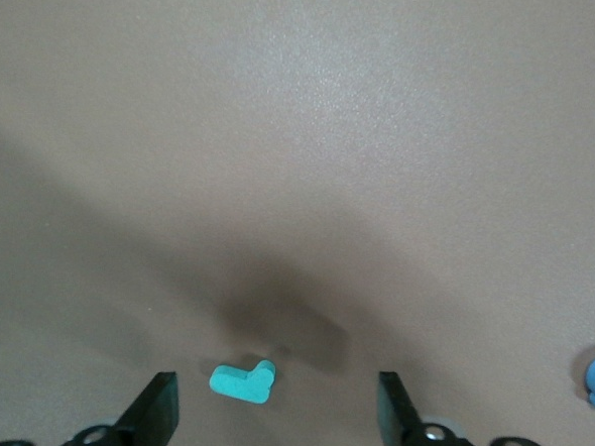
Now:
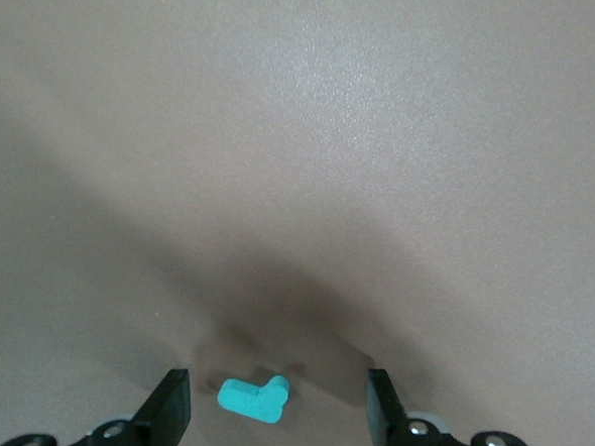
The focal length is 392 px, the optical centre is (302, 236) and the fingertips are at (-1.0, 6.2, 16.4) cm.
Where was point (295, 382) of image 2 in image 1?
[281, 366]
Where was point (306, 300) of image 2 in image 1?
[288, 289]
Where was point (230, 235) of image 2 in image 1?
[213, 233]
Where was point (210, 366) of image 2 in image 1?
[201, 355]
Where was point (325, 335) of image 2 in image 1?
[307, 321]
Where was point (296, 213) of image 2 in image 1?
[273, 210]
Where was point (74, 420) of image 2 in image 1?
[78, 411]
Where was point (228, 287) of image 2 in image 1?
[214, 281]
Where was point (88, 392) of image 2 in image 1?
[90, 384]
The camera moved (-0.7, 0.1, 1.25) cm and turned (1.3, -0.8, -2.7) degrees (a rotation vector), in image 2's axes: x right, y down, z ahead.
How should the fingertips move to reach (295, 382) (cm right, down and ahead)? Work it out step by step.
Match in image 1: (281, 366)
Lens distortion: small
Corrected for the turn = (281, 366) rotated by (-1.3, 0.8, 2.7) degrees = (280, 375)
Shift in x = 280 − 295 = -15 px
Pixels from centre = 280 − 302 = -22 px
Depth = (focal length × move right − pixels from centre × move ahead) / shift = (392 × (-0.7) − (-22) × 1.25) / (-15) = (-274.4 − (-27.5)) / (-15) = -246.9 / (-15) = 16.5 cm
Right of the camera = (x − centre x) × depth / focal length = (295 − 302) × 16.5 / 392 = -0.3 cm
Down from the camera = (y − centre y) × depth / focal length = (382 − 236) × 16.5 / 392 = 6.1 cm
Offset = (right, down, depth) − fingertips = (-0.3, 6.1, 16.5) − (-1.0, 6.2, 16.4) = (0.7, -0.1, 0.1) cm
Would closing now pinch that exact spot? yes
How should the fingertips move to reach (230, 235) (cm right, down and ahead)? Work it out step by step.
Match in image 1: (213, 233)
Lens distortion: small
Corrected for the turn = (213, 233) rotated by (-1.3, 0.8, 2.7) degrees = (219, 238)
Shift in x = 219 − 230 = -11 px
Pixels from centre = 219 − 302 = -83 px
Depth = (focal length × move right − pixels from centre × move ahead) / shift = (392 × (-0.7) − (-83) × 1.25) / (-11) = (-274.4 − (-103.75)) / (-11) = -170.65 / (-11) = 15.5 cm
Right of the camera = (x − centre x) × depth / focal length = (230 − 302) × 15.5 / 392 = -2.8 cm
Down from the camera = (y − centre y) × depth / focal length = (235 − 236) × 15.5 / 392 = 0.0 cm
Offset = (right, down, depth) − fingertips = (-2.8, 0.0, 15.5) − (-1.0, 6.2, 16.4) = (-1.8, -6.2, -0.9) cm
Would closing now pinch that exact spot? no
